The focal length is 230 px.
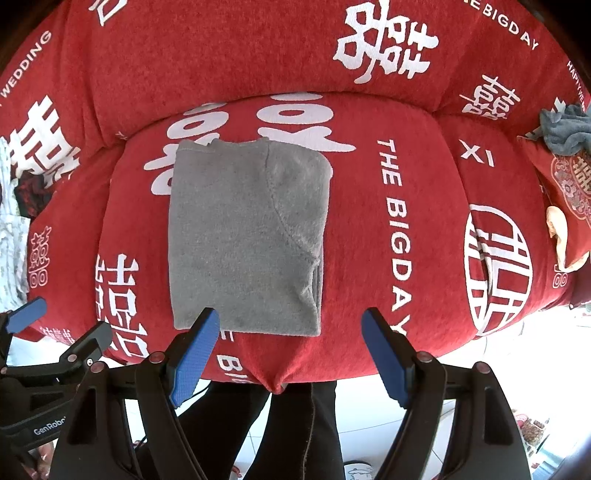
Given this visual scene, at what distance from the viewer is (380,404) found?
926 mm

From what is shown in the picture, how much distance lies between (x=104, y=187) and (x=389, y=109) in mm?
679

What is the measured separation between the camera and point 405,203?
0.334 meters

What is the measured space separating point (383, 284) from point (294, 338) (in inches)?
5.99

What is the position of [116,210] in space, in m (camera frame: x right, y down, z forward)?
(-0.374, -0.081, 0.379)

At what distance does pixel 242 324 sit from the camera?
0.918 feet

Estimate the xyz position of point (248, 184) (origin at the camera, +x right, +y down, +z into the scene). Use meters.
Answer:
(-0.058, -0.087, 0.297)

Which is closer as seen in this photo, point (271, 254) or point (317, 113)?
point (271, 254)

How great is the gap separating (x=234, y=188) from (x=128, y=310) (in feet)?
1.001

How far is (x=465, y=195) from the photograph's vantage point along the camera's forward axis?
356mm

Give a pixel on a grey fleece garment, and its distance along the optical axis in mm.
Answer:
(248, 240), 285 mm

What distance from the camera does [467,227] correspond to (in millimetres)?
335

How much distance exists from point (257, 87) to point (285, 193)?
26.1 centimetres

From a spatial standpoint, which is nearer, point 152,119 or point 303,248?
point 303,248

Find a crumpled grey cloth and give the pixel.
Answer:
(565, 129)

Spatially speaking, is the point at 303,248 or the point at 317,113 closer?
the point at 303,248

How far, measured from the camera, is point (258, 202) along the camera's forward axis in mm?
290

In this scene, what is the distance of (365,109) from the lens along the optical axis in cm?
38.1

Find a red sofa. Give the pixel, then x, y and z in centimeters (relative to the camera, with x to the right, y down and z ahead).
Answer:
[229, 67], at (-10.8, -31.7, 29.3)

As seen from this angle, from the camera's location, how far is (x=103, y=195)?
0.401 m

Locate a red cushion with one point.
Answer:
(562, 192)
